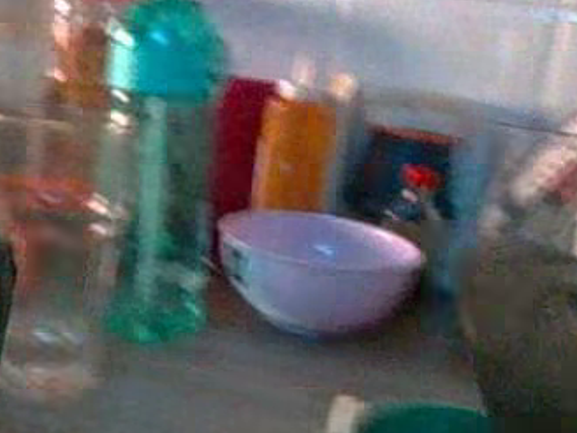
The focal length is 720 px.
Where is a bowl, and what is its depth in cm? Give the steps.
Location: (357, 270)
Opposite edges: (227, 273), (419, 273)
Apparent span = 419 − 227 = 192 px
Physical span ≈ 13.1 cm
Depth = focal length × physical span ÷ apparent span = 720 × 13.1 ÷ 192 = 49.1 cm
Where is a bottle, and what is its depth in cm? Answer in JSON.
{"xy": [166, 71], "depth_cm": 42.2}
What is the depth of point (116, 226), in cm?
37.5
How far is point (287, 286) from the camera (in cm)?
47.2
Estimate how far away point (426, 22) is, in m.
0.64
